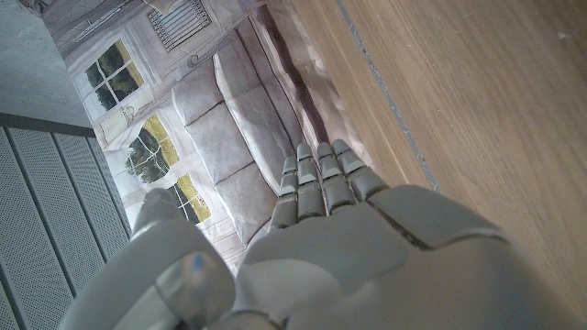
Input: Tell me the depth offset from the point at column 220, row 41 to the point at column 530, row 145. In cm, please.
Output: -47.0
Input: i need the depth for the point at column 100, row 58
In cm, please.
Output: 72.7
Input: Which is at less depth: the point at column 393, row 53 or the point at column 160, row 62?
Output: point at column 393, row 53
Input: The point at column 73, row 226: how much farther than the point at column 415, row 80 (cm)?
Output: 90.1
